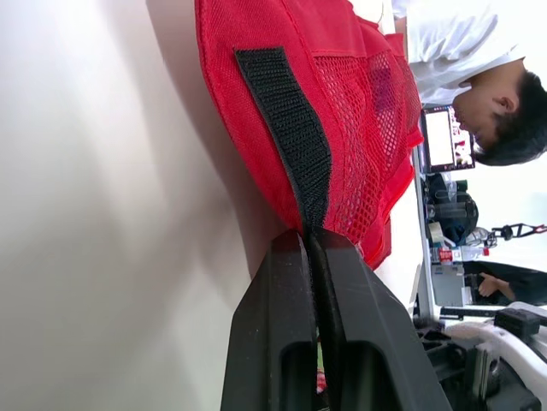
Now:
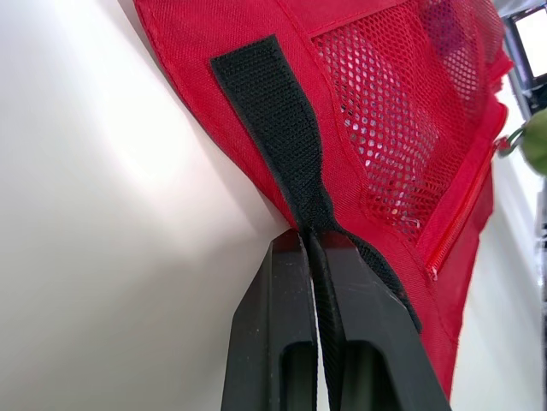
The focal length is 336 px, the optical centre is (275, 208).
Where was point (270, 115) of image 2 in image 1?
moved
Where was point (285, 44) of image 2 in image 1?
moved
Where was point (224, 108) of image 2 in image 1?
moved
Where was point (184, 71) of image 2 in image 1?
moved
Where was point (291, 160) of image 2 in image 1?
moved
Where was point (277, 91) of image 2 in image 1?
moved
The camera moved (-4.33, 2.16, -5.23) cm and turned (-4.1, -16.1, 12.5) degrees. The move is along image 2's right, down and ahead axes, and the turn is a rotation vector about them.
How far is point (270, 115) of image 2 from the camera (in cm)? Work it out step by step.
Same point in image 1: it moved, so can't triangulate
Depth by eye ≈ 9.5 cm
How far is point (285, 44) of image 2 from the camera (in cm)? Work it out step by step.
Same point in image 1: it moved, so can't triangulate
Depth by eye ≈ 10.4 cm
